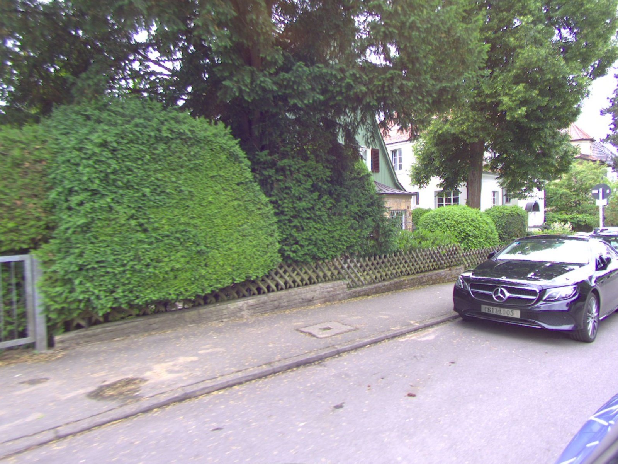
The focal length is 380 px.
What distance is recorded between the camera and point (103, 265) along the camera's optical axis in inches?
179

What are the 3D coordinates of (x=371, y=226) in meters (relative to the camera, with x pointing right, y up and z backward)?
(1.57, 0.14, -9.65)

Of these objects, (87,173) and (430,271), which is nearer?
(87,173)

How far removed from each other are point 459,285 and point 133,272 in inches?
195

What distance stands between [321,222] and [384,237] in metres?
2.44

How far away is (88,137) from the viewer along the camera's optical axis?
448 cm

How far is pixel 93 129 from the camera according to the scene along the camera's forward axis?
459 centimetres

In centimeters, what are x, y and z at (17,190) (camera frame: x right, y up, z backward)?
(-333, 45, -425)

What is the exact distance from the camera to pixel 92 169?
14.6 ft

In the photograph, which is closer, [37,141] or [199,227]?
[37,141]

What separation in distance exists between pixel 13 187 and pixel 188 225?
2021 mm

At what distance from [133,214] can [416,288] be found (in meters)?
6.66

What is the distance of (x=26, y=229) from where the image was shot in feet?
14.3

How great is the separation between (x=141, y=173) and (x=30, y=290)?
6.02ft

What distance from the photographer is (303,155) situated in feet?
25.5

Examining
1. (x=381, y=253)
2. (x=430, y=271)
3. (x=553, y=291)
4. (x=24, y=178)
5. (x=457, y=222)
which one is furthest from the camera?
(x=457, y=222)

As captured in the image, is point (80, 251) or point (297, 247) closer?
point (80, 251)

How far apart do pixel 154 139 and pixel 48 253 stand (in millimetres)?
1819

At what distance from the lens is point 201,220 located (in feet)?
17.8

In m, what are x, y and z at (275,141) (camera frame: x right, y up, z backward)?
(-0.66, 1.73, -7.56)

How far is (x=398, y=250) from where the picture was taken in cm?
1079

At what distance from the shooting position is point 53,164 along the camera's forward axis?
14.5ft

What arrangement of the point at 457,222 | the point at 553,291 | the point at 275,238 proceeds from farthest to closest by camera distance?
1. the point at 457,222
2. the point at 275,238
3. the point at 553,291
